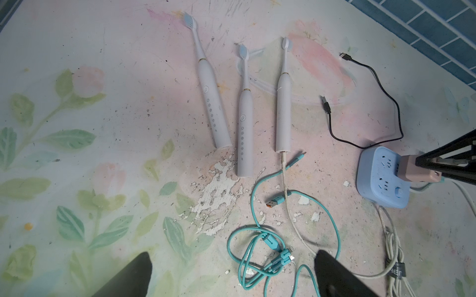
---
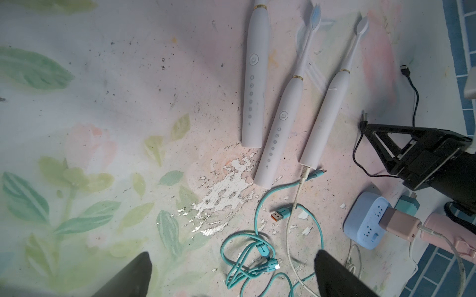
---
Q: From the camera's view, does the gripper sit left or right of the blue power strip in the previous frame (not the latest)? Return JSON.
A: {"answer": "left"}
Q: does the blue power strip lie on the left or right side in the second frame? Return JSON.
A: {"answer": "right"}
